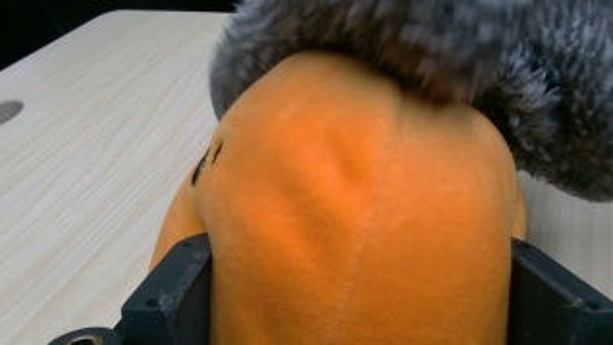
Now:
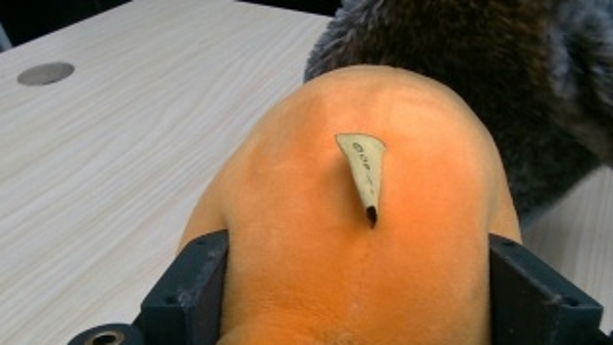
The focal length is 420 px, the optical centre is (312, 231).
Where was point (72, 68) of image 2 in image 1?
[21, 105]
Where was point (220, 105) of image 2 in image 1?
[169, 123]
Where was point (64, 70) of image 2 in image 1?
[14, 108]
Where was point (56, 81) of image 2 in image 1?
[5, 122]
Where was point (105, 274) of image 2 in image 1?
[58, 316]
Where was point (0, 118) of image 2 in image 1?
out of view
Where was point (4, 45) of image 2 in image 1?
out of view
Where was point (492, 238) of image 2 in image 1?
on the gripper
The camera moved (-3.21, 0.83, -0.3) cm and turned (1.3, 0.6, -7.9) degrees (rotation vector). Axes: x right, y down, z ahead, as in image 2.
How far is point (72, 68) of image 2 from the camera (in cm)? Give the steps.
Same point in image 1: (21, 105)
Lens distortion: small
Without the rotation = (21, 105) rotated by (-1.3, -0.6, 7.9) degrees = (36, 75)
Shift in x = 36 - 72 = -36 px
Pixels from centre = 36 - 312 = -276 px
Depth = (focal length × move right - pixels from centre × move ahead) / shift = (420 × (-3.21) - (-276) × (-0.3)) / (-36) = (-1348.2 - 82.8) / (-36) = -1431 / (-36) = 39.8 cm
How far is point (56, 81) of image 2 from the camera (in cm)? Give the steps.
Same point in image 1: (5, 122)
Lens distortion: small
Without the rotation = (5, 122) rotated by (-1.3, -0.6, 7.9) degrees = (18, 90)
Shift in x = 18 - 56 = -38 px
Pixels from centre = 18 - 312 = -294 px
Depth = (focal length × move right - pixels from centre × move ahead) / shift = (420 × (-3.21) - (-294) × (-0.3)) / (-38) = (-1348.2 - 88.2) / (-38) = -1436.4 / (-38) = 37.8 cm
